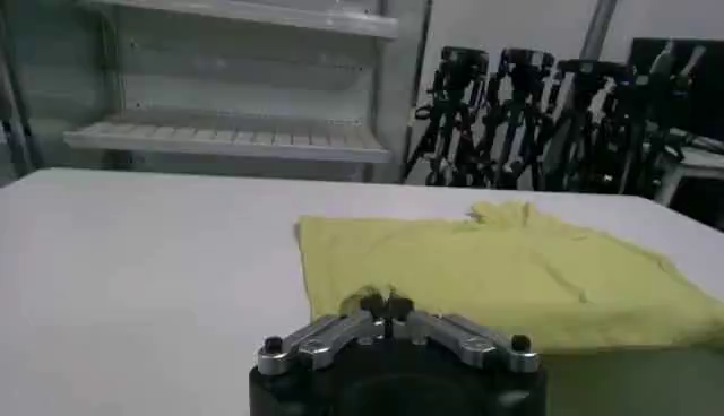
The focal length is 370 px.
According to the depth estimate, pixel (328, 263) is forty-four centimetres from the camera.
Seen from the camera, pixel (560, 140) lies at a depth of one hundred fifty-six centimetres.
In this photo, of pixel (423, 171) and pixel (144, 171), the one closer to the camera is pixel (144, 171).
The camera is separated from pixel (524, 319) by thirty-eight centimetres.
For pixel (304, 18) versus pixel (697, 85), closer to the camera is pixel (304, 18).
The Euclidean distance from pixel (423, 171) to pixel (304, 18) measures eighty-one centimetres.
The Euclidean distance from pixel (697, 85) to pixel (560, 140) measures fifty-nine centimetres.
